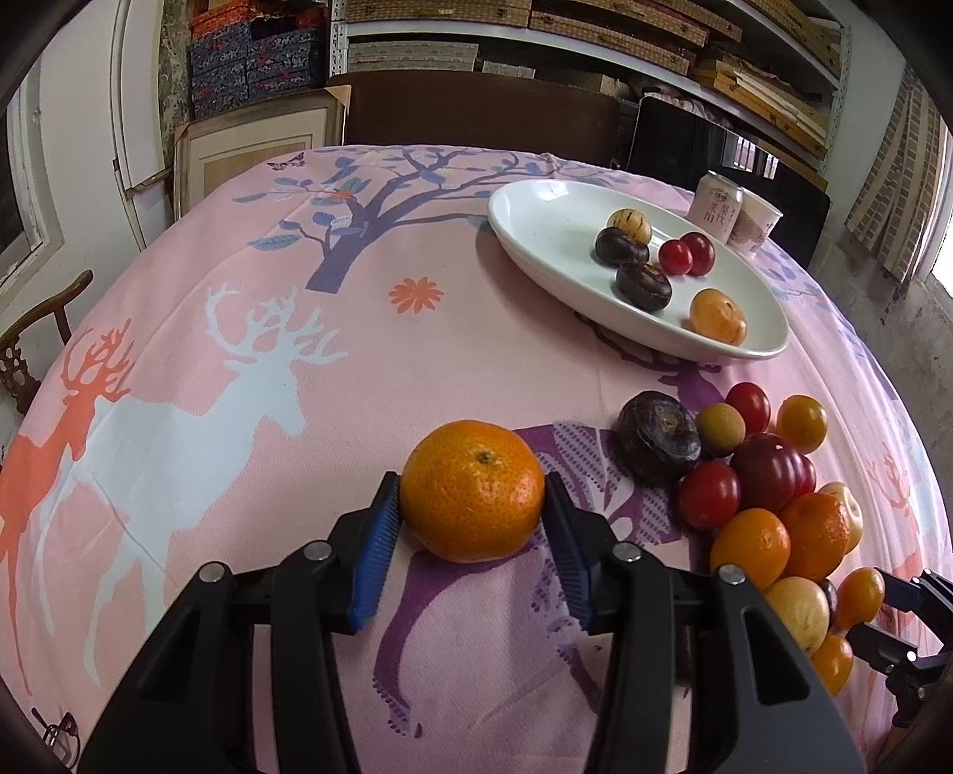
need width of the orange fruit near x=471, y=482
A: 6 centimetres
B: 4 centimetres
B
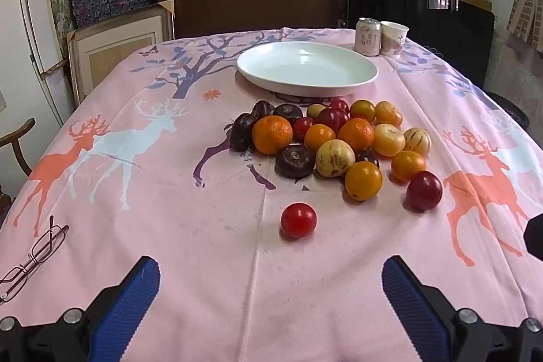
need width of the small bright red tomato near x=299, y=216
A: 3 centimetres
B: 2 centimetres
A
